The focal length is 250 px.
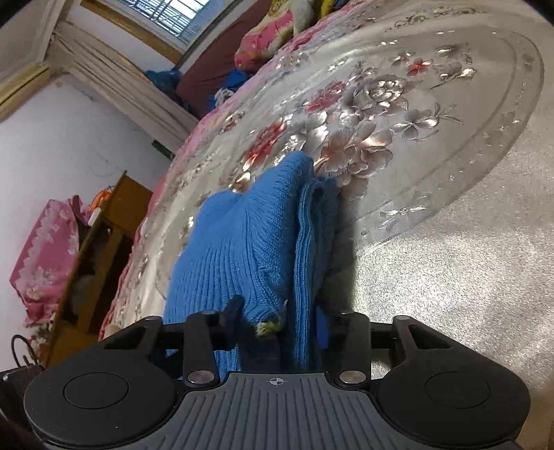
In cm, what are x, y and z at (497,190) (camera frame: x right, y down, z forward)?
(13.1, -2.9, 11.1)

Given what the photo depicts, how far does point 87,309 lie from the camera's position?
1.024m

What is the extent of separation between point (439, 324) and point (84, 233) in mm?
1864

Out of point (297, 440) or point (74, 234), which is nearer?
point (297, 440)

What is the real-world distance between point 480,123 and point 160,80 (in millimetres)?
2524

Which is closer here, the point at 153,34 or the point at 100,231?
the point at 100,231

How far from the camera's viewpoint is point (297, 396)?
5.1cm

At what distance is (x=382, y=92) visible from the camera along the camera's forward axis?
249 millimetres

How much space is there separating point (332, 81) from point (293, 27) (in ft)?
3.966

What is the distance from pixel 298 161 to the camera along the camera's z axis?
0.173m

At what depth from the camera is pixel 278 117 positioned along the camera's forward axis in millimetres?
426

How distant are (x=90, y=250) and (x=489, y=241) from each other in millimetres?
1575

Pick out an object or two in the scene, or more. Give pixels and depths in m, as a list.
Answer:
- wooden cabinet (100, 249): 1.216 m

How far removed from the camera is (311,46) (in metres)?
0.528

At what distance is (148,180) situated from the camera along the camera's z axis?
7.071 feet

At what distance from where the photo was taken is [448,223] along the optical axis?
0.130 metres

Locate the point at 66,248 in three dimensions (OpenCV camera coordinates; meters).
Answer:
(-1.375, 0.069, 1.275)
